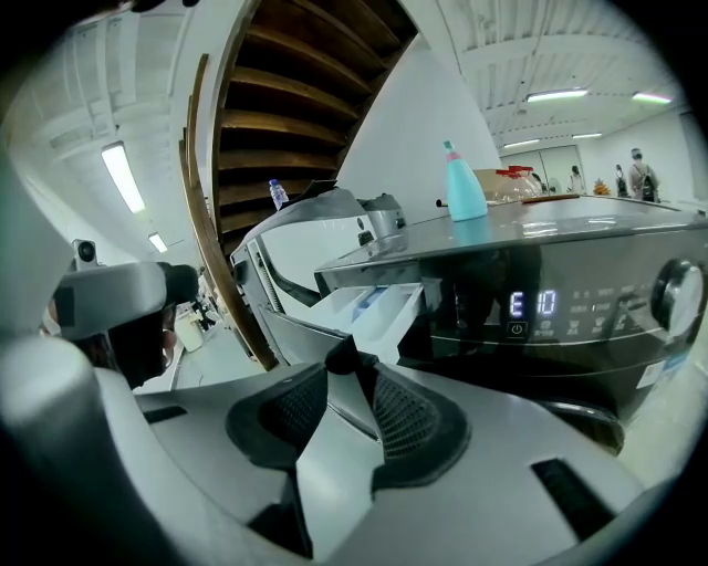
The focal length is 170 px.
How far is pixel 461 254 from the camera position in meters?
0.128

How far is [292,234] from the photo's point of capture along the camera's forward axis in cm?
53.1

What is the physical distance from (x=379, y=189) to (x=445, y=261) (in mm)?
1659

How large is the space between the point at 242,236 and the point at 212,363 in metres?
2.042

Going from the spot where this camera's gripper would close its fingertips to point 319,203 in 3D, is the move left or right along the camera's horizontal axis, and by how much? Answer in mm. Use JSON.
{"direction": "left", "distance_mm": 116}

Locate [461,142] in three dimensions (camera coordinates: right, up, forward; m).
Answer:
(0.914, 1.146, 1.011)

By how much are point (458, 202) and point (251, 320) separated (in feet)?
5.345

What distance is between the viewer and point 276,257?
57.1 centimetres

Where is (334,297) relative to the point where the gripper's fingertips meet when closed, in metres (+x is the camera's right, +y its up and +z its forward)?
(-0.023, 0.021, 0.171)

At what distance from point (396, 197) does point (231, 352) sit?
303.8cm

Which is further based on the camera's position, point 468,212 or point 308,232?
point 308,232

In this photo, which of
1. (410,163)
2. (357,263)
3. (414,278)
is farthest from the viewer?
(410,163)

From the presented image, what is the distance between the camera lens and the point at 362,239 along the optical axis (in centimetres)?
65.8

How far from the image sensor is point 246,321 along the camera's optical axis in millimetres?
1311

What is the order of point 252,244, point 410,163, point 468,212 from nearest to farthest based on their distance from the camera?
point 468,212 < point 252,244 < point 410,163

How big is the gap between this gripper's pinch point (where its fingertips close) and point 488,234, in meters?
0.176

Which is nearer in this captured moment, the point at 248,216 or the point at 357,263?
the point at 357,263

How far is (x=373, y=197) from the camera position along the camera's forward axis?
160.8 cm

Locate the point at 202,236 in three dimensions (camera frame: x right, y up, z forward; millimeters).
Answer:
(-1256, 358, 1099)

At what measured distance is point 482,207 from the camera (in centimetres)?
27.8

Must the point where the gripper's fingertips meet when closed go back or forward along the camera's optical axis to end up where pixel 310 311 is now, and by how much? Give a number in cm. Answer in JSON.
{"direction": "forward", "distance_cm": 13.9}

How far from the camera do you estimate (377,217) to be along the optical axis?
3.673 ft

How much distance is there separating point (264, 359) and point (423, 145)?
2.432 metres

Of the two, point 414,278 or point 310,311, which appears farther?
point 310,311

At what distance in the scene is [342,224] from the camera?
0.585m

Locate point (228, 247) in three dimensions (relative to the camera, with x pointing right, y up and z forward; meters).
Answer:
(-1.203, 0.306, 1.383)

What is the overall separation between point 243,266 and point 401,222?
1.128 meters
